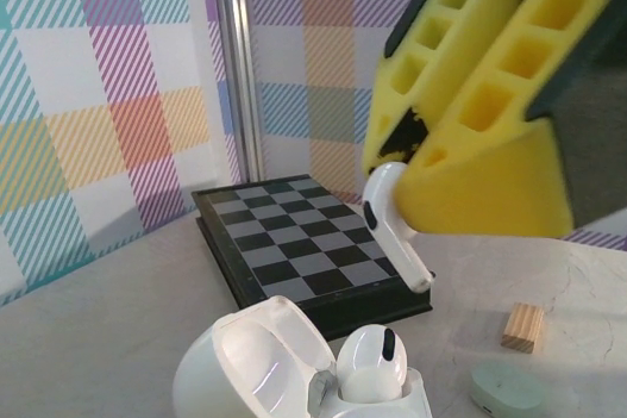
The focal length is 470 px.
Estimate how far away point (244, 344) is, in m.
0.07
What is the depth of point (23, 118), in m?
0.51
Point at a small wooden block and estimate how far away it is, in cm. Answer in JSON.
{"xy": [525, 323], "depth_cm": 44.3}
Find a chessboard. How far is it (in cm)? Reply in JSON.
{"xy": [281, 237], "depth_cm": 54.2}
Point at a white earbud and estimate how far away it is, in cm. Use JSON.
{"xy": [390, 229], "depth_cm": 10.7}
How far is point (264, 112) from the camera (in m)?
0.83
